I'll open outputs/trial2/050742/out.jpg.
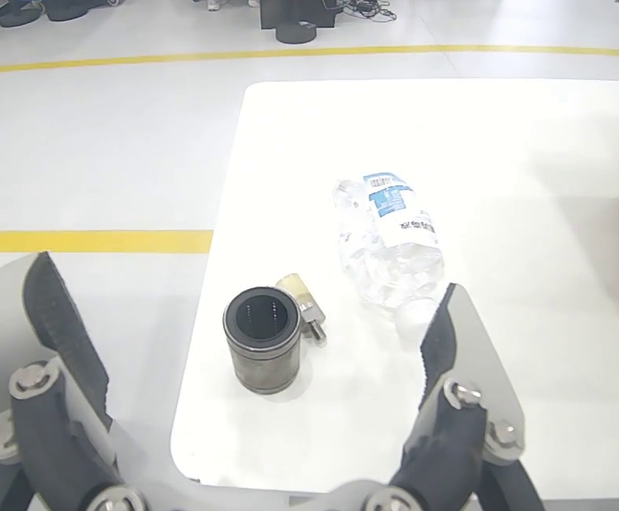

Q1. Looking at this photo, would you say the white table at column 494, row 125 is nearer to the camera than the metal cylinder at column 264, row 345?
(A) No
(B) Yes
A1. A

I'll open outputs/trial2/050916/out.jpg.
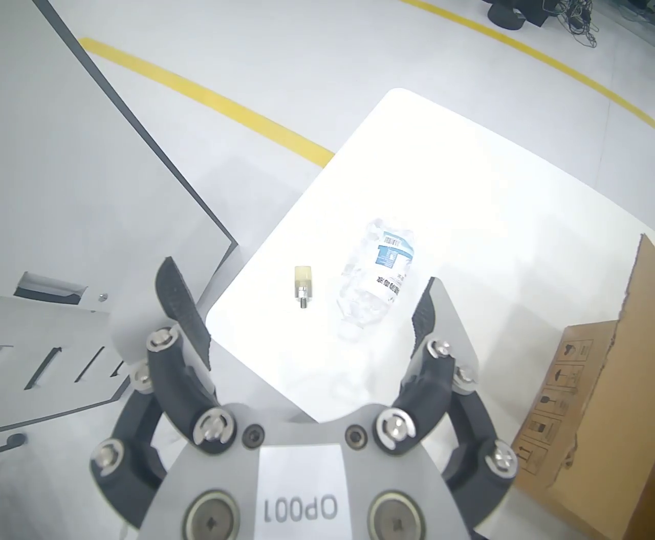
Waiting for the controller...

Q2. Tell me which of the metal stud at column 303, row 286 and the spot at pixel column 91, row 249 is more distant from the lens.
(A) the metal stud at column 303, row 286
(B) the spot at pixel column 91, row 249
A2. B

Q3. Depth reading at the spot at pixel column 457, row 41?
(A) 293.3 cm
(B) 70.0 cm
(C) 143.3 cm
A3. C

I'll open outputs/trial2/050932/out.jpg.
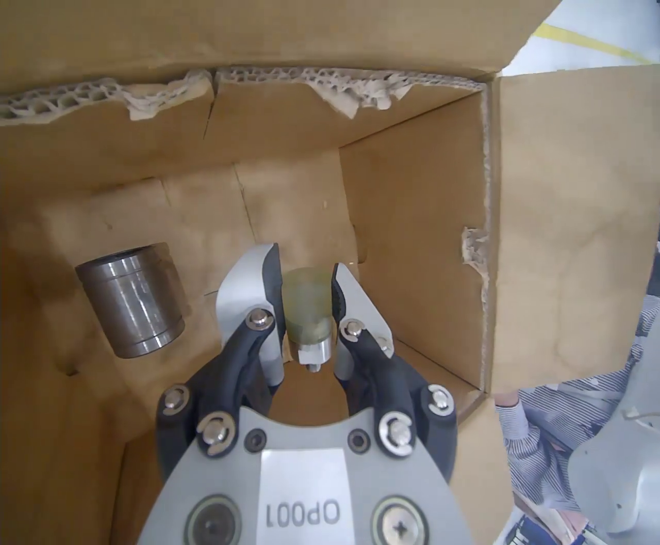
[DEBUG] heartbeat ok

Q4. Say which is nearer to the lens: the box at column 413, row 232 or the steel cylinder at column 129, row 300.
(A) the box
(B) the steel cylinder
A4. B

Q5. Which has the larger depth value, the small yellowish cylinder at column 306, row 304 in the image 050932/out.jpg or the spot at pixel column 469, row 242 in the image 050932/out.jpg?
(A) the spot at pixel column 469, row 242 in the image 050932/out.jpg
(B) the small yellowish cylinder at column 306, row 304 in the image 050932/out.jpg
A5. A

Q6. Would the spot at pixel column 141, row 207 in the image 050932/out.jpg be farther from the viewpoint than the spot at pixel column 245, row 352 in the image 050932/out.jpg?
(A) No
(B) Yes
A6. B

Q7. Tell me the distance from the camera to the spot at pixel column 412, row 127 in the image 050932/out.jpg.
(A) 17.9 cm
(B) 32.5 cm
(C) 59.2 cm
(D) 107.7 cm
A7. A

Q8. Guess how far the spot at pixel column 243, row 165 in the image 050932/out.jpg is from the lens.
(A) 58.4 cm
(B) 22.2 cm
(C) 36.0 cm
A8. B

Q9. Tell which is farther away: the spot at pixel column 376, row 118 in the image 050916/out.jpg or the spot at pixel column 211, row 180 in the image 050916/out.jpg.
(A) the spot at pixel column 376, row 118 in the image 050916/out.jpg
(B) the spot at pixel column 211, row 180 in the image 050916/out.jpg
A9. B

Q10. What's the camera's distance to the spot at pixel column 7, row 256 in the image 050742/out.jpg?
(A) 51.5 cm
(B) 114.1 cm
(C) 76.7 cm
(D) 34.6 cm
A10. B

